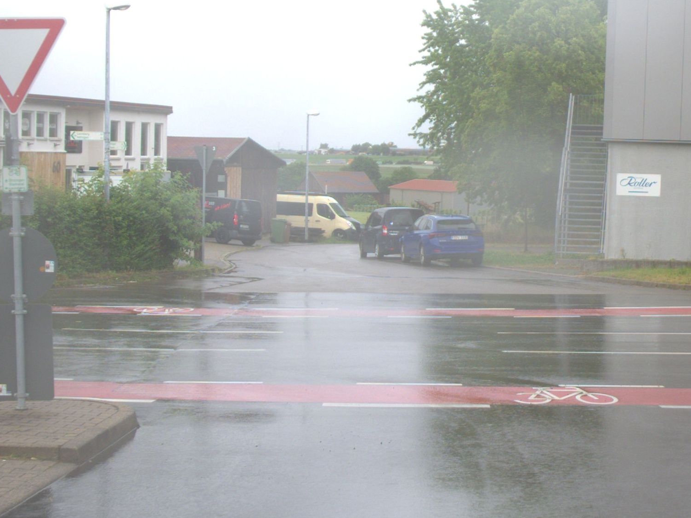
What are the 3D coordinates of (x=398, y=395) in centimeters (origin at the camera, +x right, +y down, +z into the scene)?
(52, 132, 1542)

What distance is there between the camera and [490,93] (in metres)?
74.5

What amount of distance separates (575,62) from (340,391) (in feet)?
186

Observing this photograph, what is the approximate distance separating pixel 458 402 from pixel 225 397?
7.25ft

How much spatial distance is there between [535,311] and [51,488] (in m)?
17.5

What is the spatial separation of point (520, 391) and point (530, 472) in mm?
5431

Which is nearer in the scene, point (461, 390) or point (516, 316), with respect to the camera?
point (461, 390)

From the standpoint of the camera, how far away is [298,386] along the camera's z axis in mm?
15786

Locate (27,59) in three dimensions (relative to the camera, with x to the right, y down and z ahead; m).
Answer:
(-2.42, -1.51, 12.00)

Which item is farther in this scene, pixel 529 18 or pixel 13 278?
pixel 529 18

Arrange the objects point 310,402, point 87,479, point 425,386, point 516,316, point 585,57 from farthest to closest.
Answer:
point 585,57, point 516,316, point 425,386, point 310,402, point 87,479

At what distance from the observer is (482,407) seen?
14283 millimetres

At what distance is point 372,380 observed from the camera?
1617 cm

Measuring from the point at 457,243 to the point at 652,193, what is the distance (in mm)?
5585

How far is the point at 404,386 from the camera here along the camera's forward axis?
52.3 feet

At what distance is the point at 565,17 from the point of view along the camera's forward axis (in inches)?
2815

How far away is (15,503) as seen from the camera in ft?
29.6

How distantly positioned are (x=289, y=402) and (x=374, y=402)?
0.80m

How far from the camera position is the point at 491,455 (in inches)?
435

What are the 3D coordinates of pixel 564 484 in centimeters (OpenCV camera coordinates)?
(139, 142, 1000)

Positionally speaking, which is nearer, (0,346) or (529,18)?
(0,346)

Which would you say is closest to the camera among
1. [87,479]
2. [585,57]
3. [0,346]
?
[87,479]

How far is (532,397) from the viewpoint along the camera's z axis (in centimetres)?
1512
